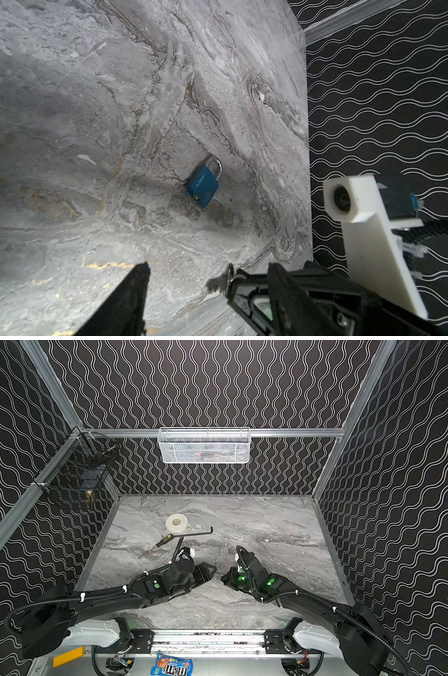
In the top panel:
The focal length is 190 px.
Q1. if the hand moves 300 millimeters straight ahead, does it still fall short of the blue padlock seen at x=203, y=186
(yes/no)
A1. no

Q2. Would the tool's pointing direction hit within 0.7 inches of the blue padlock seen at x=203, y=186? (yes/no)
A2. no

